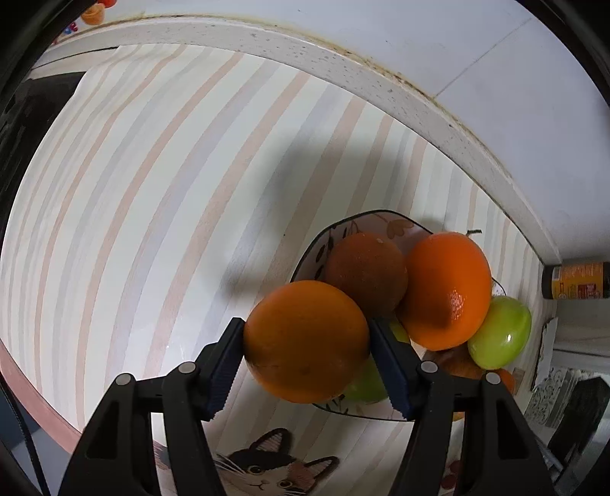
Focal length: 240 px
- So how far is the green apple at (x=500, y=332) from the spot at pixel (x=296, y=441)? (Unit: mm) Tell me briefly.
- roughly 190 mm
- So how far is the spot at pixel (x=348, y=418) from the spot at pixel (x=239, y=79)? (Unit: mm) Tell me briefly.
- roughly 340 mm
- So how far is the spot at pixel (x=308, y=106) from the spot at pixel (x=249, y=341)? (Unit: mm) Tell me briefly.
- roughly 204 mm
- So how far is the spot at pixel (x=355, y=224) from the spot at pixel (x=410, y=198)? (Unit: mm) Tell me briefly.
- roughly 85 mm
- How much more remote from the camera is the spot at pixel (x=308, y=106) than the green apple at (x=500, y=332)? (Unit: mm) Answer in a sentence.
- That's about 70 mm.
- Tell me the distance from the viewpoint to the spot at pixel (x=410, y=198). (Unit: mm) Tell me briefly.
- Maybe 203 mm.
